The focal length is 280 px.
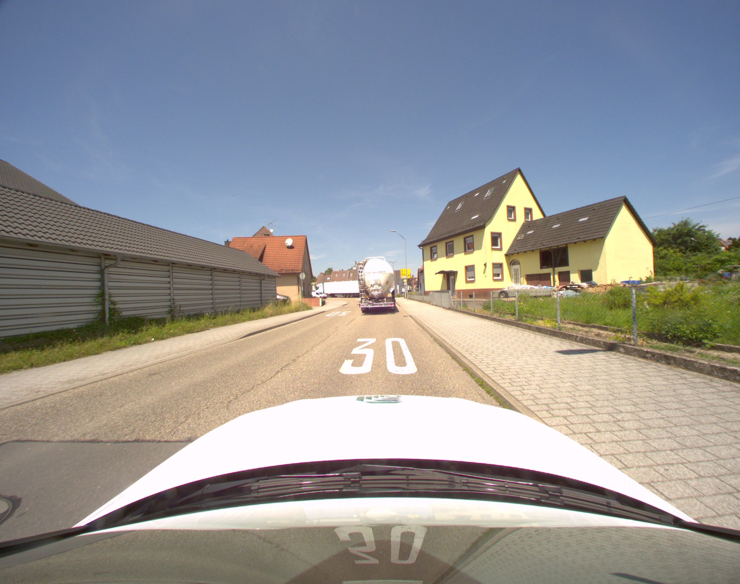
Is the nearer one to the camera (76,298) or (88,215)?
(76,298)

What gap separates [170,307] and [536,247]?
25256 millimetres

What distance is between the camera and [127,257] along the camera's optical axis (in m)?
9.87

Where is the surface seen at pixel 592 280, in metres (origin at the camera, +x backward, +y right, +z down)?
(-19.30, 15.16, -0.69)

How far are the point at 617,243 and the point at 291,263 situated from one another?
30161 mm

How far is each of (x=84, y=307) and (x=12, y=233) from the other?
2510 mm

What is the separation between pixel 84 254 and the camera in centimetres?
855

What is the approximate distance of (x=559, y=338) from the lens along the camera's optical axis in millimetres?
6772

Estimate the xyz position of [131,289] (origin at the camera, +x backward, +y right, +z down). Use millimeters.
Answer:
(-9977, -8795, -46)

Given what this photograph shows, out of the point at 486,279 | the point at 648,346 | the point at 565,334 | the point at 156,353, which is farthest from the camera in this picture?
the point at 486,279

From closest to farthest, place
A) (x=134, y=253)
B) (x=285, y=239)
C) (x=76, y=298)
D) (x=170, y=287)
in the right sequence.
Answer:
(x=76, y=298) < (x=134, y=253) < (x=170, y=287) < (x=285, y=239)

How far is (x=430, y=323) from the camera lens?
447 inches

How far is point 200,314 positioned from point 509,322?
13.0 m

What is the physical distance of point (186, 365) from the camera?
6032 millimetres

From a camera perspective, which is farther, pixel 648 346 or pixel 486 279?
pixel 486 279

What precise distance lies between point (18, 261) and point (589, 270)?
2770 cm

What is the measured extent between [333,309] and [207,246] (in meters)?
12.7

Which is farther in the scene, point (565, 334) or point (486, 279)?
point (486, 279)

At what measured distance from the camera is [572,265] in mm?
20884

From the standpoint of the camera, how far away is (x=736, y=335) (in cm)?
487

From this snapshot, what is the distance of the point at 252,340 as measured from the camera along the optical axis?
915 cm

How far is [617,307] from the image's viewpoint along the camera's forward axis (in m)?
8.98

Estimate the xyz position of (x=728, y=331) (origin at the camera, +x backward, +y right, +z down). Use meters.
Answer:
(-5.06, 6.46, 0.74)
